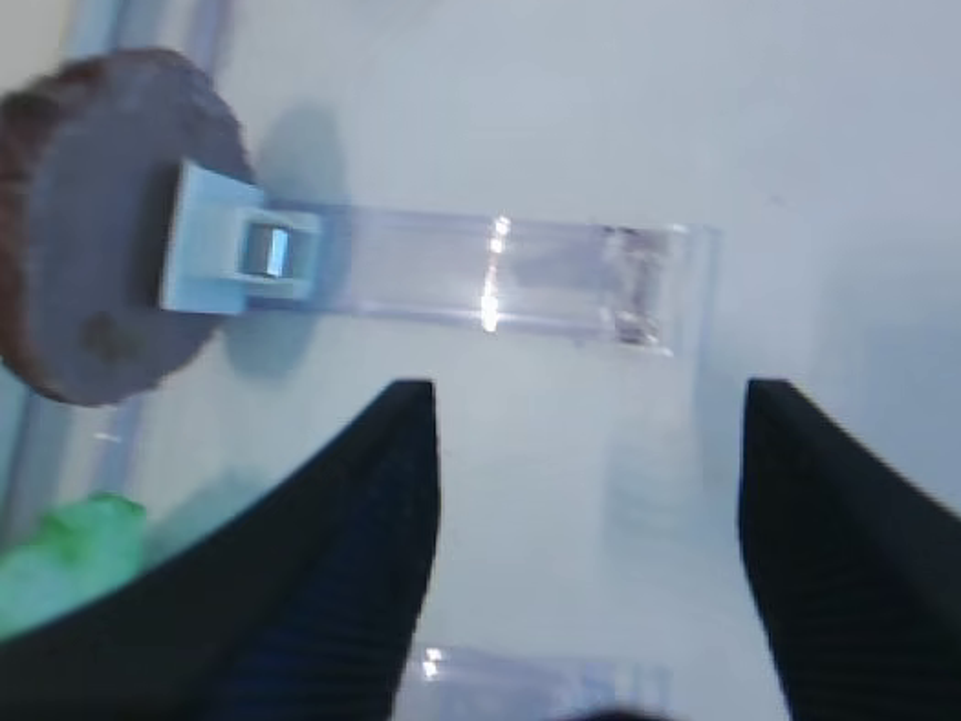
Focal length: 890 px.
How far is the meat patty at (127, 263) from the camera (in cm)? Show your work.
True size ≈ 8.3 cm
Edges: (127, 50), (127, 398)
Size in pixels = 398 - 50 = 348 px
Distance = focal length * true size / size in pixels = 890 * 8.3 / 348 = 21.2 cm
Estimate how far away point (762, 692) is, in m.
0.24
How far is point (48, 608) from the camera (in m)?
0.20
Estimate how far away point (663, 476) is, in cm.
24.8
